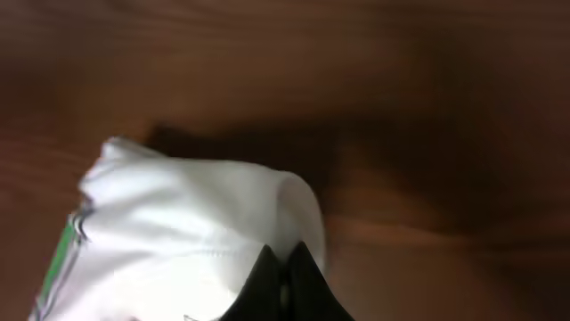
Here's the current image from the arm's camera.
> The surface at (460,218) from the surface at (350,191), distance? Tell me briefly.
Roughly 8.7 cm.
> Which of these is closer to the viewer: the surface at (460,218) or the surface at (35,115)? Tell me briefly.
Going with the surface at (460,218).
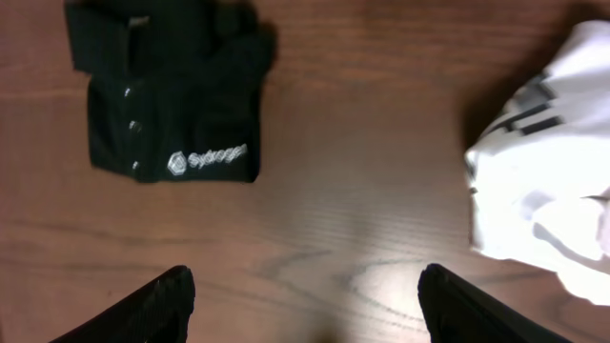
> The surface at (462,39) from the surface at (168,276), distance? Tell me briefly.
Roughly 31.2 cm.
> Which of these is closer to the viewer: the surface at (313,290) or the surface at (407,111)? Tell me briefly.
Going with the surface at (407,111).
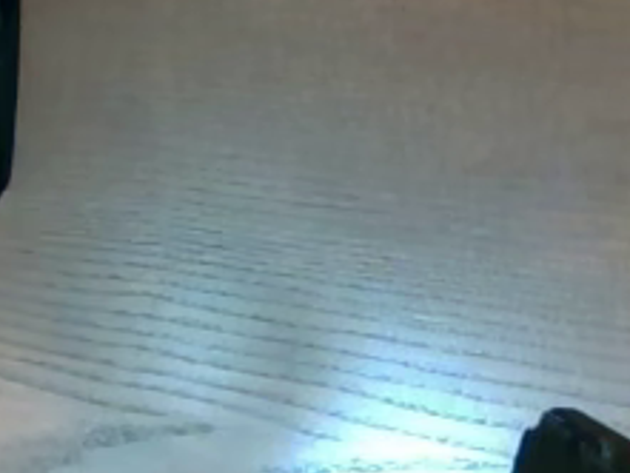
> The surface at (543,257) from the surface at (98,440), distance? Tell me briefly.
Roughly 18.1 cm.
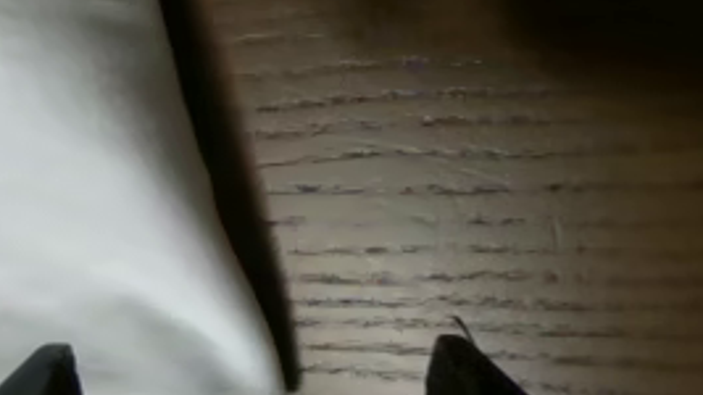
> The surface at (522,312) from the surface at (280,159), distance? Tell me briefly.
Roughly 4.8 cm.
